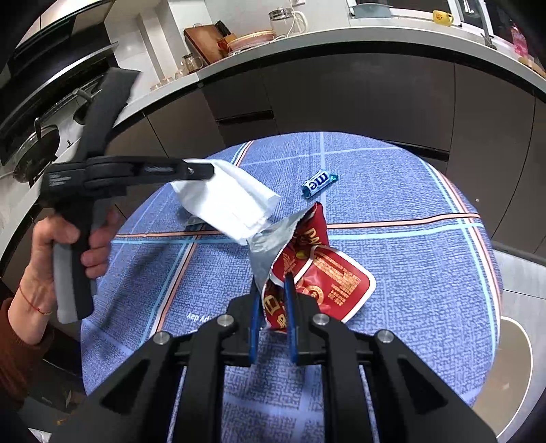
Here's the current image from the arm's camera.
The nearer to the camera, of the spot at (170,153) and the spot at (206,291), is the spot at (206,291).
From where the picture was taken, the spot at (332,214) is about 0.21 metres away.
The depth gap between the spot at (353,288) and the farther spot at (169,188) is 0.26 metres.
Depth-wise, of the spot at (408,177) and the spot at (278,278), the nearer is the spot at (278,278).
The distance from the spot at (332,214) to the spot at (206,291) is 0.15 metres.
